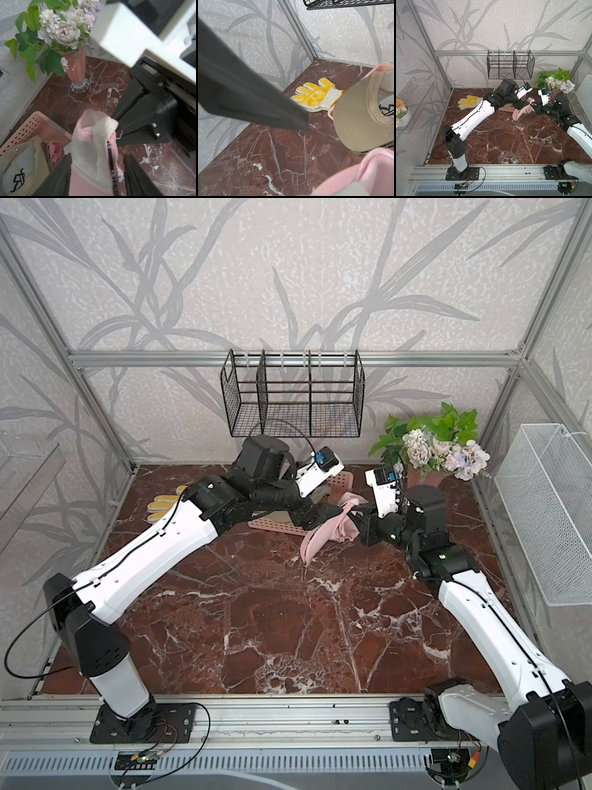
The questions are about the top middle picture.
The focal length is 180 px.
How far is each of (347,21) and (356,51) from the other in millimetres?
113

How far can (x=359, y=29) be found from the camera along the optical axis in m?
0.589

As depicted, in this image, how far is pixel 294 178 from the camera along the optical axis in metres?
0.476

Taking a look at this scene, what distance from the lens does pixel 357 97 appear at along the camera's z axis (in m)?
0.378

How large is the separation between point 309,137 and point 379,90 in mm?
253

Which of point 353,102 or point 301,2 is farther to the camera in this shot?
point 301,2

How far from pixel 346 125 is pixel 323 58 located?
557 mm

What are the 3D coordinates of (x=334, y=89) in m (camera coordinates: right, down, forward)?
(0.130, -0.027, 0.599)

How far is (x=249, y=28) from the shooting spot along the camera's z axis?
2.568ft

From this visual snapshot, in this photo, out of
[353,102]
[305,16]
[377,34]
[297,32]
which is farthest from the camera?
[297,32]

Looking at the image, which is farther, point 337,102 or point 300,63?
point 300,63

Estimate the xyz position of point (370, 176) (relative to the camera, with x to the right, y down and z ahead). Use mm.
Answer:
(34, 34, 75)

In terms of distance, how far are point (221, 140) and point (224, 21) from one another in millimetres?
416

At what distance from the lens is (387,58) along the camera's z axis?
55.9cm

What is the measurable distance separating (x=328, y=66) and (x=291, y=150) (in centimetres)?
38.4

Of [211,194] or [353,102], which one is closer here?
[353,102]

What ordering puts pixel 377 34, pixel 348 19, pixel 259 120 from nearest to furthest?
pixel 259 120, pixel 377 34, pixel 348 19

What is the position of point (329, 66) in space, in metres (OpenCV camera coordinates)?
(0.146, -0.127, 0.761)

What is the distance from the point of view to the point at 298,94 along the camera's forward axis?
72.1cm

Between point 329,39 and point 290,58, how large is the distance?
0.215 m

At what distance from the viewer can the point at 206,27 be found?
0.094 metres

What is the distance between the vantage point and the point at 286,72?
0.890 metres

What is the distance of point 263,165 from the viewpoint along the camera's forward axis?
0.574m
